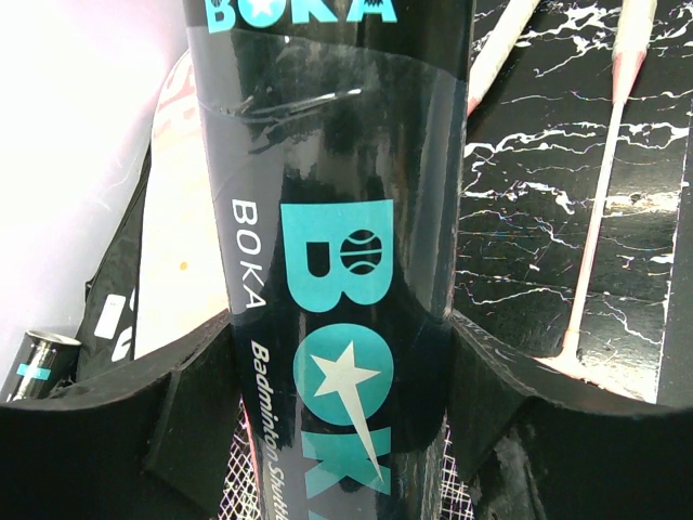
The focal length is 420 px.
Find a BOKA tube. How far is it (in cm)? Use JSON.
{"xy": [337, 239], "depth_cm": 9.0}
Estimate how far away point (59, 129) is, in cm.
58.1
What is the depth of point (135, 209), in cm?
64.1
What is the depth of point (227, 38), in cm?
7.9
